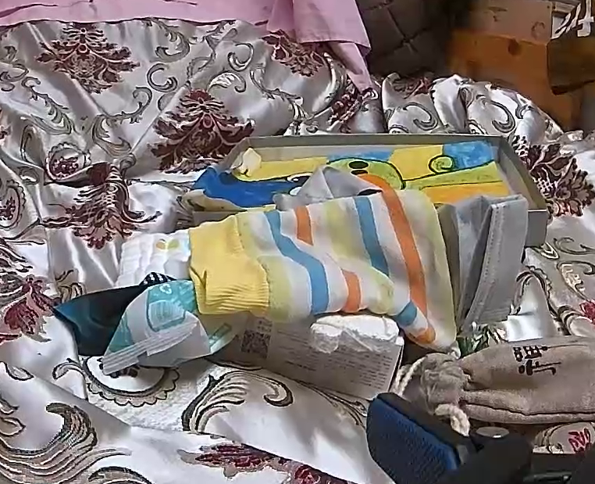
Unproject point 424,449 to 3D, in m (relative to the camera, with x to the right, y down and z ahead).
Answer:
(0.027, 0.042, 0.113)

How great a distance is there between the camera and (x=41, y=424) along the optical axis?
23.7 cm

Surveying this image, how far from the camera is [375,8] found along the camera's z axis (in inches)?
41.30

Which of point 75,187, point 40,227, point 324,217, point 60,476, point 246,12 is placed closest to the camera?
point 60,476

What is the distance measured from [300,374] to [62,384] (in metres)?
0.14

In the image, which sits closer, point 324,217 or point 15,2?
point 324,217

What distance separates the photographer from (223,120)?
0.83 m

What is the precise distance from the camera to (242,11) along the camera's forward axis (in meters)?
1.20

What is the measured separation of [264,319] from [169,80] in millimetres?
637

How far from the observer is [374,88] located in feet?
3.46

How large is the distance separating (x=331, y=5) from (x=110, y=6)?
15.96 inches

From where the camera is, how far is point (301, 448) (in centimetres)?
30.3

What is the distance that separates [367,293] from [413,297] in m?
0.06

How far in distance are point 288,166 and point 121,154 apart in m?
0.22

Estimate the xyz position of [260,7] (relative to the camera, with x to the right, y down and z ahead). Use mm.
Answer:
(-65, -510, 1207)

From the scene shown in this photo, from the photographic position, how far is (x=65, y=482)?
0.21 meters

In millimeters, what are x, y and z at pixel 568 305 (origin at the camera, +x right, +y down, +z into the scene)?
(237, 51, 465)

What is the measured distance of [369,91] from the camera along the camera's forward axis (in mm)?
1051

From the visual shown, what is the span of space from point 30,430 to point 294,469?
11.9 cm

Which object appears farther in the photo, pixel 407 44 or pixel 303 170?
pixel 407 44

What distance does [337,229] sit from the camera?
41.2 centimetres

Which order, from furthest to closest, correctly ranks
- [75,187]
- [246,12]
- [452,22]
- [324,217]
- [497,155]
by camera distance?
1. [246,12]
2. [452,22]
3. [497,155]
4. [75,187]
5. [324,217]

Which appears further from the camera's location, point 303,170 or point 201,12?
point 201,12
